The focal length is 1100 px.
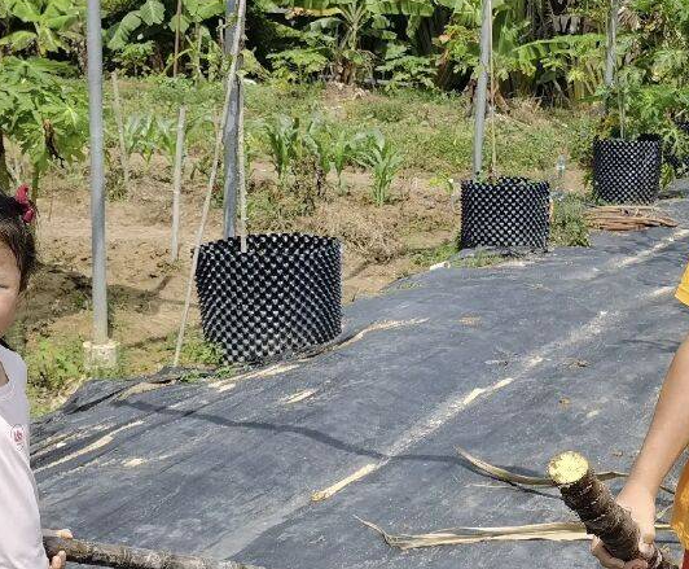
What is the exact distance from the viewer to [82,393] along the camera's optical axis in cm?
469

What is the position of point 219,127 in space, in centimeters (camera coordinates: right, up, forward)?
(-63, 79, 566)

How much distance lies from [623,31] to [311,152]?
4.56 metres

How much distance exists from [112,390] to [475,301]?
7.45ft

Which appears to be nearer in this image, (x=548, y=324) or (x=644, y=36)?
(x=548, y=324)

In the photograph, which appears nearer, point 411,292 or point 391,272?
point 411,292

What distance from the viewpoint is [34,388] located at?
5649 mm

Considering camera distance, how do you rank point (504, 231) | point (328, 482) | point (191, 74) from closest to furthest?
point (328, 482), point (504, 231), point (191, 74)

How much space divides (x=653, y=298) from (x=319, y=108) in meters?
9.59

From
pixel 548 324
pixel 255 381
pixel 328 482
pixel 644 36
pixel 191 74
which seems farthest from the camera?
pixel 191 74

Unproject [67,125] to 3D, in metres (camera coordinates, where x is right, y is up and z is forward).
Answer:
(-1.55, 0.89, 6.32)

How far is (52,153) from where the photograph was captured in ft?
22.4

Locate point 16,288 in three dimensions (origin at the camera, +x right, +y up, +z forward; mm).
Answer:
(-490, -7, 1669)

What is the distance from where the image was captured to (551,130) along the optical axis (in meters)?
16.4

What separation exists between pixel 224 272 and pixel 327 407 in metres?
1.13

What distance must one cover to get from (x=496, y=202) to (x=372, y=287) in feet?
3.61

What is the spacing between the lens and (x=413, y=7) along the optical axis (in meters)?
18.4

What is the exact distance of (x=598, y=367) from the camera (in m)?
4.97

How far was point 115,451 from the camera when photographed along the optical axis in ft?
13.0

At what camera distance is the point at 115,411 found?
443 cm

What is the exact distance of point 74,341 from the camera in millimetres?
6292

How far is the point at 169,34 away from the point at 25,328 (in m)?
14.1

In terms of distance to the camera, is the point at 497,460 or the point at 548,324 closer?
the point at 497,460
